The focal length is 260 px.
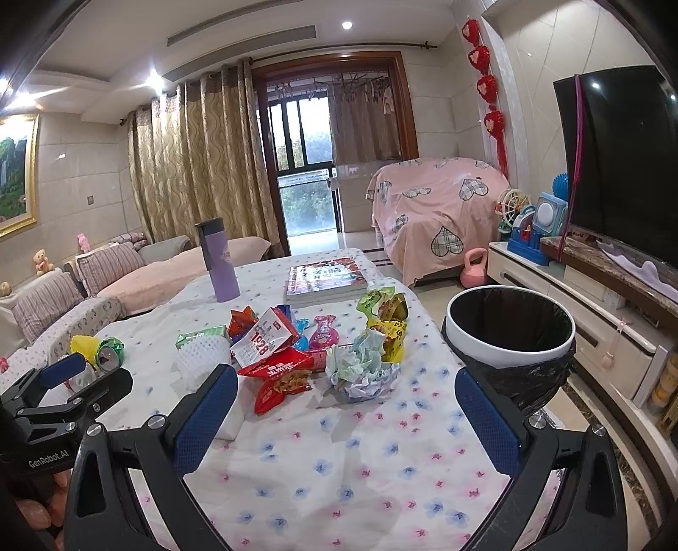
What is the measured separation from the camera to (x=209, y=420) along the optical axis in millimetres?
78

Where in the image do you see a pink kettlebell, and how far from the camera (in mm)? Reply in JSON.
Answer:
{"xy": [475, 269], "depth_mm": 1452}

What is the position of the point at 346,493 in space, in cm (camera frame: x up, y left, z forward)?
(-16.3, -0.1, 16.4)

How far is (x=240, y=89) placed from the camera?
1.72m

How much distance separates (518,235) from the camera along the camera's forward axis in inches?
42.66

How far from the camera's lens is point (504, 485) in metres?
0.14

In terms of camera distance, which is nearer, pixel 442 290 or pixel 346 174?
pixel 442 290

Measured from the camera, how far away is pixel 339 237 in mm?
3523

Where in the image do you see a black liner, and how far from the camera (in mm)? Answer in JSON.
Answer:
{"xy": [511, 335], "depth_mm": 391}

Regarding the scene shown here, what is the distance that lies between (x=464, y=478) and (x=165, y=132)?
3090 mm

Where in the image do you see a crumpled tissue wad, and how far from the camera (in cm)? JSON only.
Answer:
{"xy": [365, 369], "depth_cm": 24.6}

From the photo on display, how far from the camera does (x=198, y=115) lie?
71.74 inches

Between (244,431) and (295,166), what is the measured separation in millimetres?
3875

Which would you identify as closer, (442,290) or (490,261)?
(490,261)

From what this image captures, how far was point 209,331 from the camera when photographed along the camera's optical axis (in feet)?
1.17

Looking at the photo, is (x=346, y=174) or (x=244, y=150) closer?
(x=244, y=150)

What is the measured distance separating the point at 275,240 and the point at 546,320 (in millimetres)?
2313

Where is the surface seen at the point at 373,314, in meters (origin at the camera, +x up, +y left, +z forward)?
(-0.037, -0.046, 0.412)

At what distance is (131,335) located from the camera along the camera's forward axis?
44.8 centimetres

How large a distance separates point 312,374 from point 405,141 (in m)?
2.41

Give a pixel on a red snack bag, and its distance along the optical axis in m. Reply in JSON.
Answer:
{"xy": [280, 375], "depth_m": 0.261}
